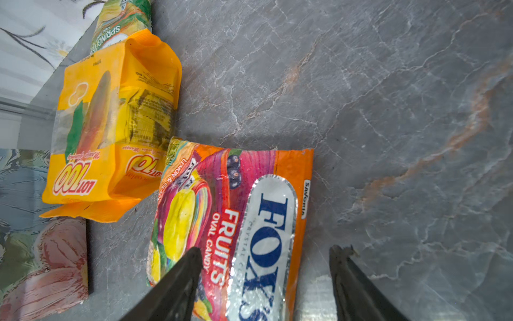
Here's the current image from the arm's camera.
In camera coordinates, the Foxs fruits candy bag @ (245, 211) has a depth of 4.6 inches.
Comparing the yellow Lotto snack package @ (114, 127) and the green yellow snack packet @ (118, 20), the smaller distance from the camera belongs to the yellow Lotto snack package.
